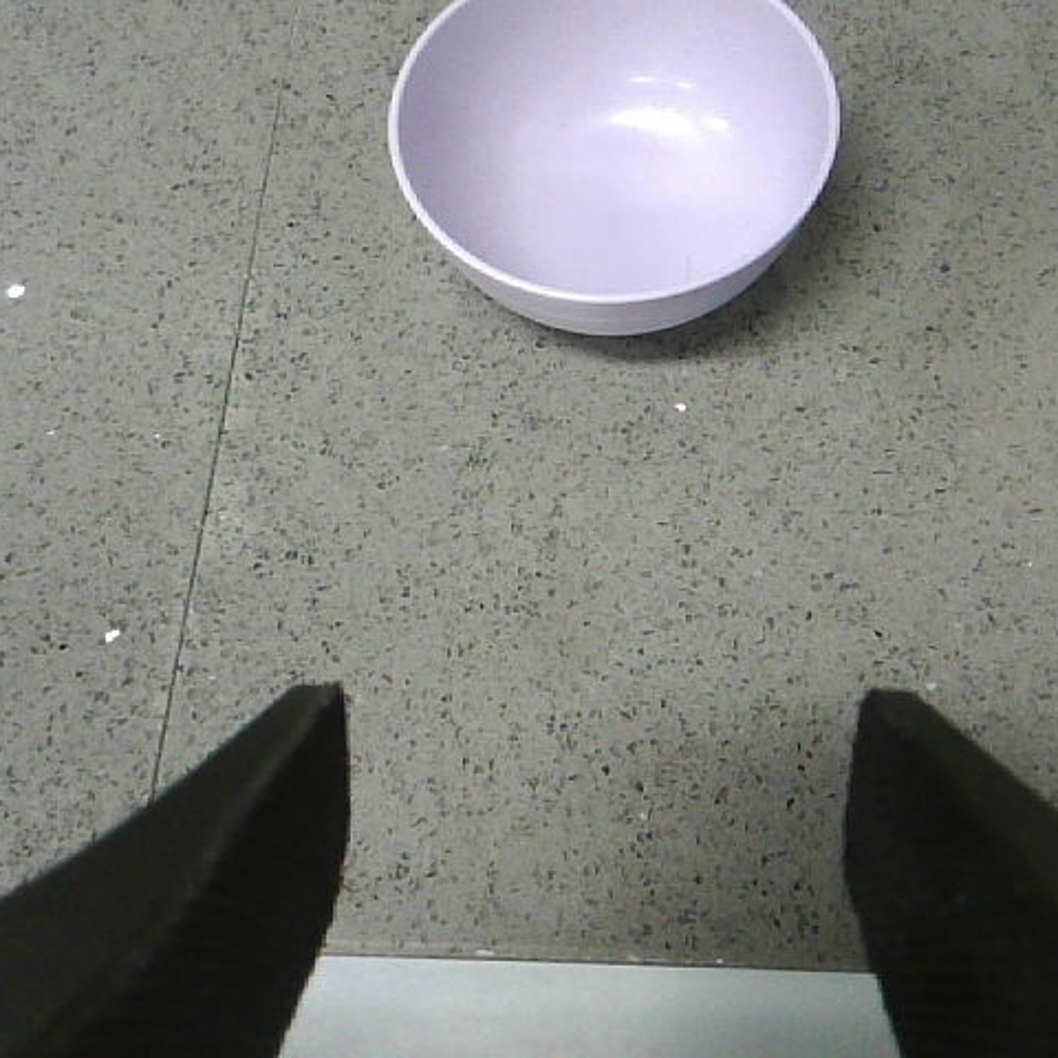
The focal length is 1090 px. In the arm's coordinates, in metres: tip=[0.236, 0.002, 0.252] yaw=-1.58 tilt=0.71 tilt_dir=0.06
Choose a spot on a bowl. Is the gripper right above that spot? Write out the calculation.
Bowl: pixel (611, 159)
Spot straight below the gripper: (635, 833)
Error right in the image ≈ -0.009 m
Error up in the image ≈ 0.220 m
Image right, in the arm's axes = (cos(yaw), sin(yaw)) = (cos(-1.58), sin(-1.58)) = (-0.009, -1.000)
Image up, in the arm's axes = (-sin(yaw), cos(yaw)) = (1.000, -0.009)
Move = error right · image right + error up · image up = -0.009 · (-0.009, -1.000) + 0.220 · (1.000, -0.009) = (0.220, 0.007) m
New position = tip + move = (0.236, 0.002) + (0.220, 0.007) = (0.456, 0.009) m
Length of the move = √(0.220² + 0.007²) = 0.220 m
Lined up (within 0.02 m)? 0.220 ≥ 0.02, so no
